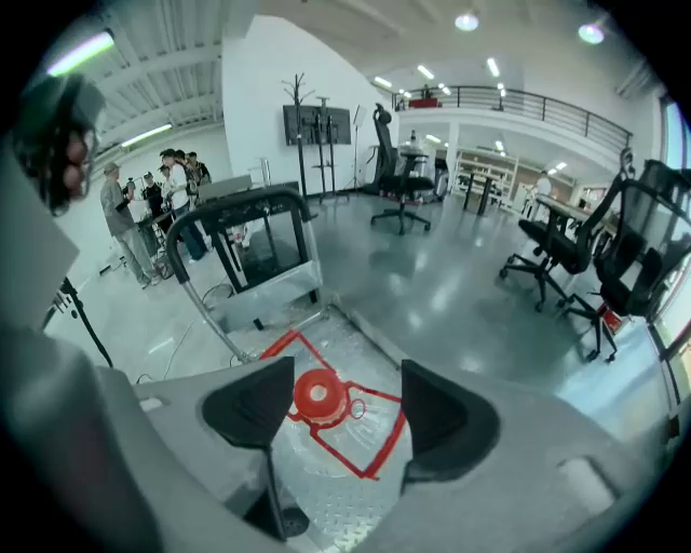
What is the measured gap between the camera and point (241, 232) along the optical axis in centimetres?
136.4

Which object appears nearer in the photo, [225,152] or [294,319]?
[294,319]

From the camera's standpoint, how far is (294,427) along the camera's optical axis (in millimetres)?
470

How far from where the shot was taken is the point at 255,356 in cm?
67.4

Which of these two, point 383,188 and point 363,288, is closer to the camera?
point 363,288

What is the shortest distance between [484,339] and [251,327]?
1.41 meters

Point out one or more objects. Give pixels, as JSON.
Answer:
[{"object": "hoop", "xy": [321, 398]}, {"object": "red tape square", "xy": [367, 459]}]

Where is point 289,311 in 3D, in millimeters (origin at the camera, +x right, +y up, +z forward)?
(-429, -246, 1171)

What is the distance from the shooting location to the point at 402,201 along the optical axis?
1603mm

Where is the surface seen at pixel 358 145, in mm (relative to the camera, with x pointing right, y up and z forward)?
(238, 2720, 2783)

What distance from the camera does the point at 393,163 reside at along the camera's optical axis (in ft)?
4.79

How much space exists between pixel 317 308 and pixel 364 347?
0.54 metres

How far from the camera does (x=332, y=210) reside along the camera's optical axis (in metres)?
2.29

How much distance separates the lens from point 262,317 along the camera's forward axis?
1.12m

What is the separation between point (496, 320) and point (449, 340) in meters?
0.36

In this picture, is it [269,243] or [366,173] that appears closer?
[269,243]

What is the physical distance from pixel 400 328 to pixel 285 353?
21.69 inches

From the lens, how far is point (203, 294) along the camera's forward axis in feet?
4.33
